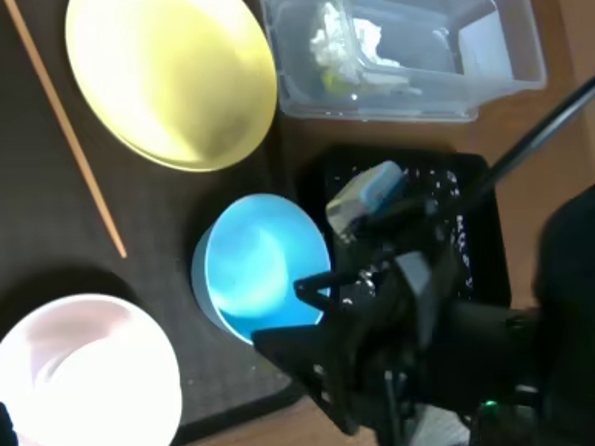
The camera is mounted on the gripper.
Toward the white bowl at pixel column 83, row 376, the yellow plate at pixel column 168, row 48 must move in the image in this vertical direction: down.
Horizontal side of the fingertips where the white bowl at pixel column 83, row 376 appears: left
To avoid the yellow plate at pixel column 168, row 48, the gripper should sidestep right.
